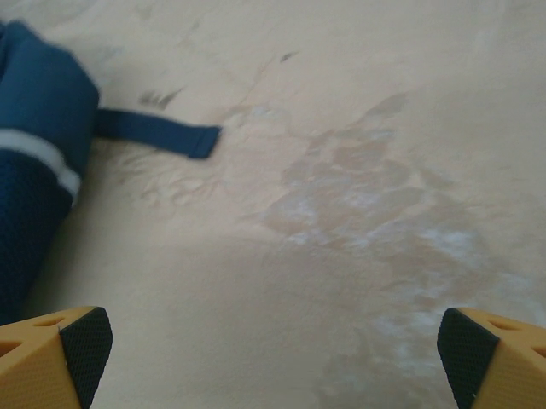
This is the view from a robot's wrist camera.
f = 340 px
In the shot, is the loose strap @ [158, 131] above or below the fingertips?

above

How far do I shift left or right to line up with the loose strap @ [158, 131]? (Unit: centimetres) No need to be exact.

left 8 cm

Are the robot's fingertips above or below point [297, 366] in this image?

above

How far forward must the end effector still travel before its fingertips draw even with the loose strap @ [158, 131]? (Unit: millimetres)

153 mm

